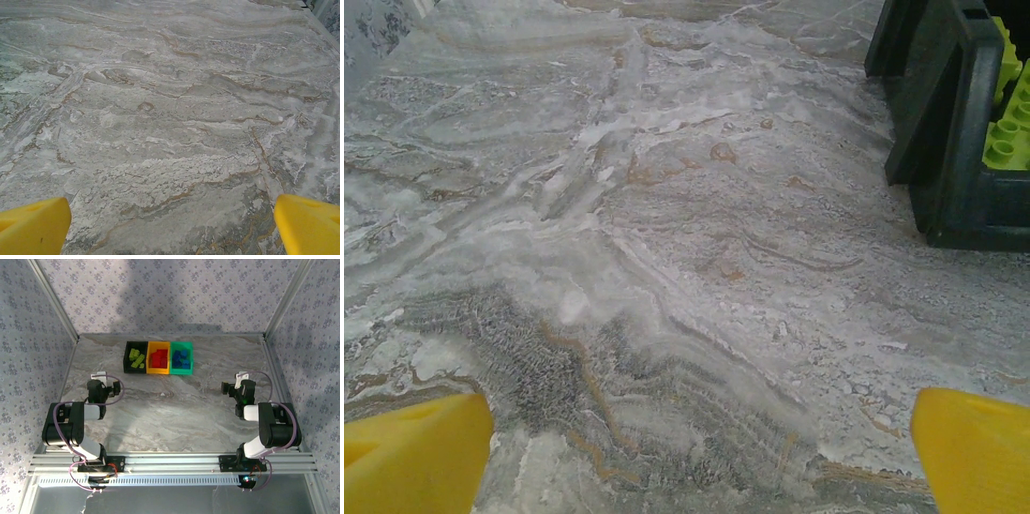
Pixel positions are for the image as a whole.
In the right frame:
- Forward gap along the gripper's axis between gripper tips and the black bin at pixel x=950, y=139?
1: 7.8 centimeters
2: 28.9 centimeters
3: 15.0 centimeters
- 1: 7.8 centimeters
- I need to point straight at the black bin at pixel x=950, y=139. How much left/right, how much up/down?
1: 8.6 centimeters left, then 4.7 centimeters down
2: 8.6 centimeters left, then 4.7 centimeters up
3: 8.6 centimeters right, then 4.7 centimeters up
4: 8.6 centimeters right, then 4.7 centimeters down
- 3: 8.6 centimeters right, then 4.7 centimeters up
